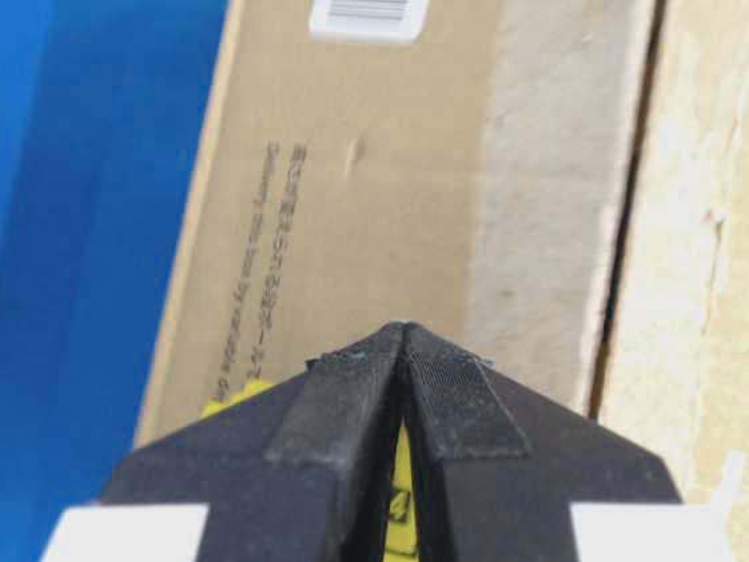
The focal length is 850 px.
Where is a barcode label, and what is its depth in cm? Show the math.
Position in the image: (347, 26)
Opposite edges: (310, 22), (423, 22)
Size in pixels = 423 - 310 = 113 px
Physical size: about 2.8 cm
Distance from the camera = focal length * physical size / size in pixels = 850 * 2.8 / 113 = 21.1 cm
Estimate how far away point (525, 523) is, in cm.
7.0
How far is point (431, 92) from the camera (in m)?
0.21
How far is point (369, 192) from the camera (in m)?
0.20
